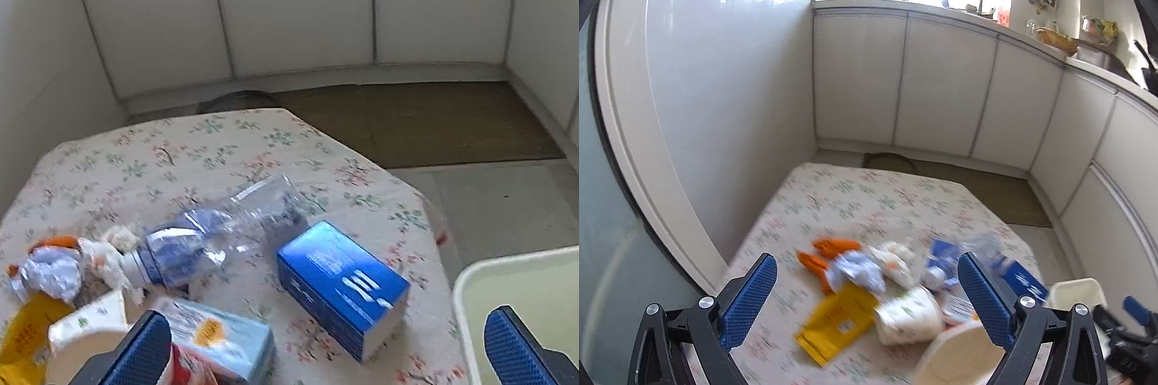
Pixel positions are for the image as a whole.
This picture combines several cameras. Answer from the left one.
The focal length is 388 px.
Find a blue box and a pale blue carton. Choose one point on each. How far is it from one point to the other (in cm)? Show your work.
Blue box: at (346, 288), depth: about 29.1 cm
Pale blue carton: at (227, 347), depth: about 26.8 cm
Gap across the image: about 9.8 cm
Depth gap = 29.1 - 26.8 = 2.3 cm
Distance = sqrt(gap across the image^2 + depth gap^2) = sqrt(9.8^2 + 2.3^2) = 10.1 cm
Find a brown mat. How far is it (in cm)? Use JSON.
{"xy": [417, 125], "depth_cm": 94.6}
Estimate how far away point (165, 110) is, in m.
1.11
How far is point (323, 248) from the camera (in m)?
0.32
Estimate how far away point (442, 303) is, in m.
0.32
